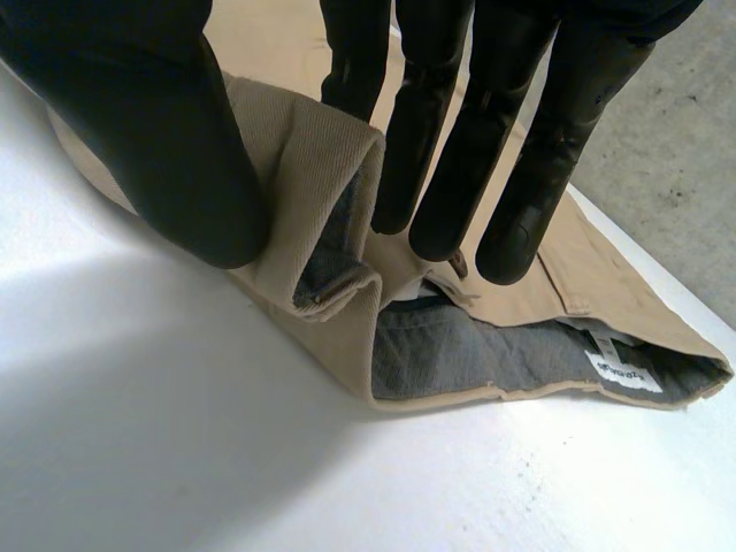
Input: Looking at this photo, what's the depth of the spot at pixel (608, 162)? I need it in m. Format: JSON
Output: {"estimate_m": 0.620}
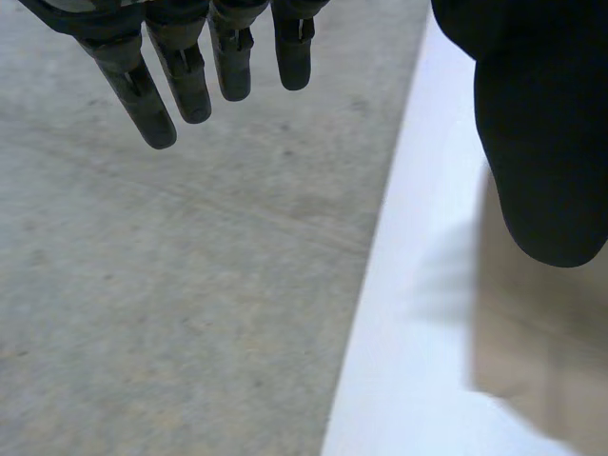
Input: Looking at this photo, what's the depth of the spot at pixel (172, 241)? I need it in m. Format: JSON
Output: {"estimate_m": 0.483}
